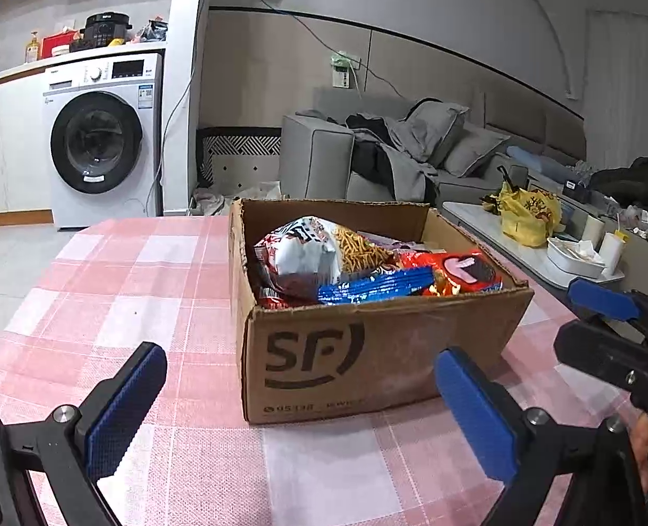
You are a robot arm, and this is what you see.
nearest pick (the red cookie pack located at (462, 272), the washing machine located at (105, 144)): red cookie pack
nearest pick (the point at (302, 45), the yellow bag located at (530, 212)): yellow bag located at (530, 212)
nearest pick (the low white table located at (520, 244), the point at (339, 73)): low white table located at (520, 244)
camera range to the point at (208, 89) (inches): 73
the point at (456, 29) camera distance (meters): 2.00
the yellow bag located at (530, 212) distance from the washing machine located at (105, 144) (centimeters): 208
